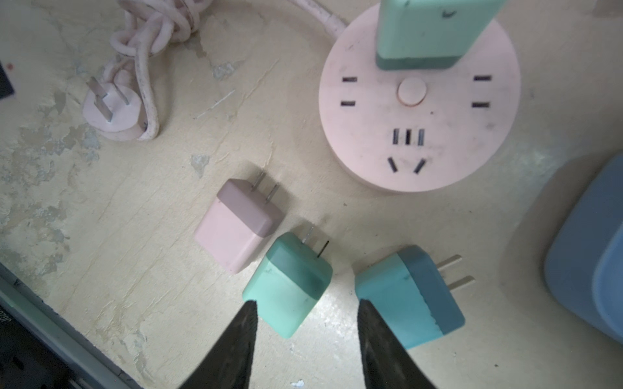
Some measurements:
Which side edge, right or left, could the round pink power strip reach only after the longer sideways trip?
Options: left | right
left
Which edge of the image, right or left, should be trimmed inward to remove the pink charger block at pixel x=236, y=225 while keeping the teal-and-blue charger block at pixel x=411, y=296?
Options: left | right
left
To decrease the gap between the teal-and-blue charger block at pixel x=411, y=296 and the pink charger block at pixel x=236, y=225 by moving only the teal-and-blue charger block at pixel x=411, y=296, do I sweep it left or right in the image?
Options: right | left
left
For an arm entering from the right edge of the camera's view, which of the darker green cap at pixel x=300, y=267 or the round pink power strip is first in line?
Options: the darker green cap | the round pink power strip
the round pink power strip
